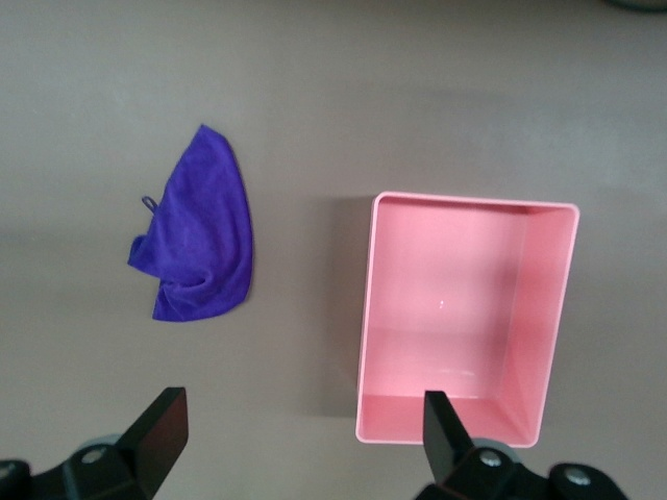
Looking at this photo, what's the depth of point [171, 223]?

54.7 cm

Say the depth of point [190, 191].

54.4 cm

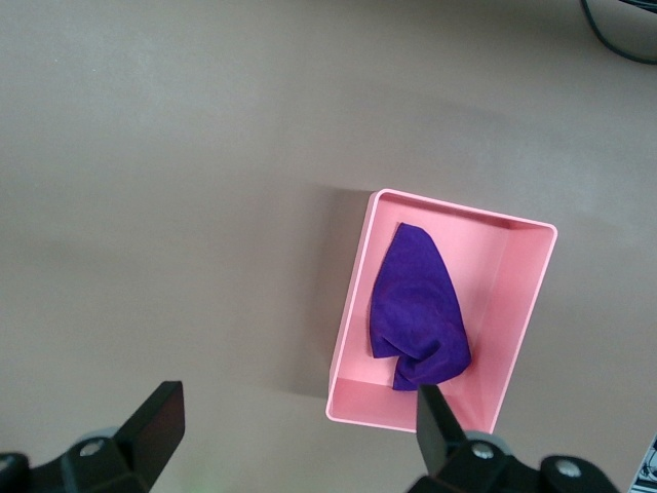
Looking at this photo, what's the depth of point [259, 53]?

53.2 cm

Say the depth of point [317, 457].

66.8 cm

